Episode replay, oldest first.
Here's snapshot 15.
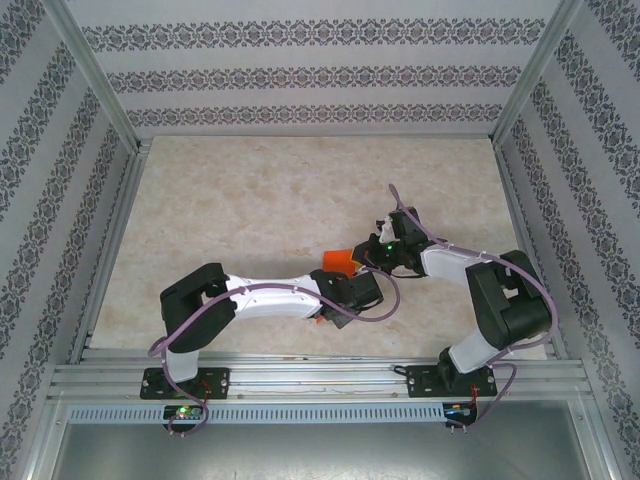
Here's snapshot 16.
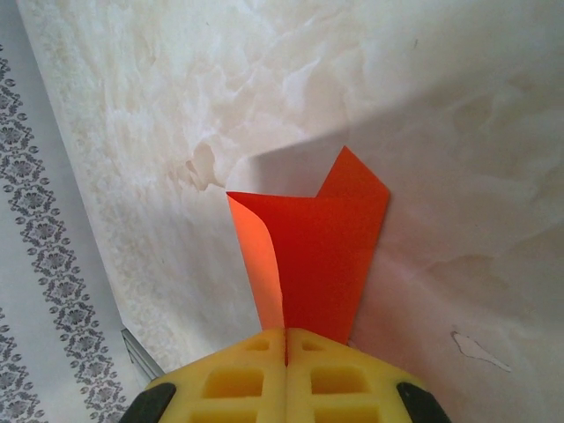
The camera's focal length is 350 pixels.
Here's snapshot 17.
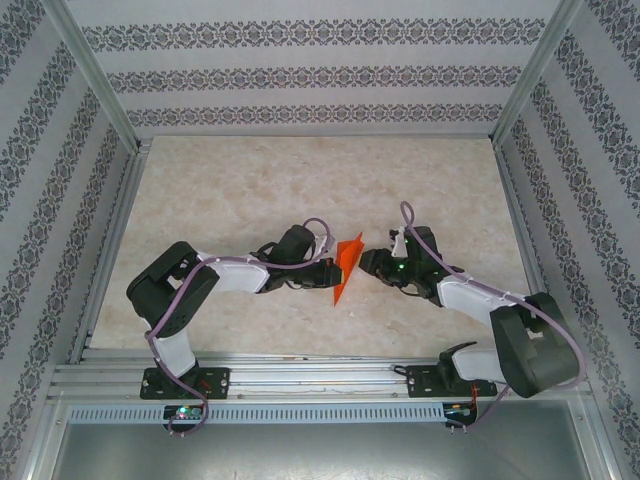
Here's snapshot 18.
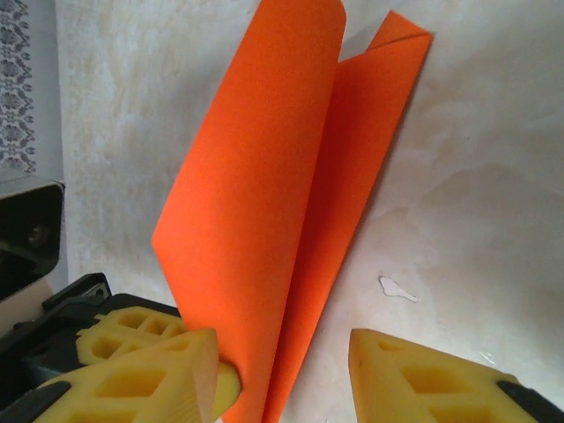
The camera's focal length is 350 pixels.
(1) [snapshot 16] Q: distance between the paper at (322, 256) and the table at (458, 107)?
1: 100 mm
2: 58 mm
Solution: 2
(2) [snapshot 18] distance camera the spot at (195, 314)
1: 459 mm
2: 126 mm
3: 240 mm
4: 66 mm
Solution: 2
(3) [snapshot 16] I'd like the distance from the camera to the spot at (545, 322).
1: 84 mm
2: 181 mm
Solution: 1
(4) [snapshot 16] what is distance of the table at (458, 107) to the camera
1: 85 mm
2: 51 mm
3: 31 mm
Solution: 1
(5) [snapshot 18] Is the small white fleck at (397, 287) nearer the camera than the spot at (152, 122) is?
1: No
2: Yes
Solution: 2
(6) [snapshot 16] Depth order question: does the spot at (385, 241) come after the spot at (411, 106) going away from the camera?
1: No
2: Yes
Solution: 2
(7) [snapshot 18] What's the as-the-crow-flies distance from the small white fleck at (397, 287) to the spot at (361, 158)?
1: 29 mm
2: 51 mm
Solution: 2
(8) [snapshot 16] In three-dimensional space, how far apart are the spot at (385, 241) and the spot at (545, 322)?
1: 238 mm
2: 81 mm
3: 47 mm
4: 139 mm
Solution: 3
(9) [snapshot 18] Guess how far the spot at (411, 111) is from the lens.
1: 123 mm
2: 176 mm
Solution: 1
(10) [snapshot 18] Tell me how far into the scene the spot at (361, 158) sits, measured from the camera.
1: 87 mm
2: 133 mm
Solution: 2
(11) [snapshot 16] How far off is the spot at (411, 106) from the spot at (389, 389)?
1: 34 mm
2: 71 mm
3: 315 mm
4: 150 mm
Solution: 2
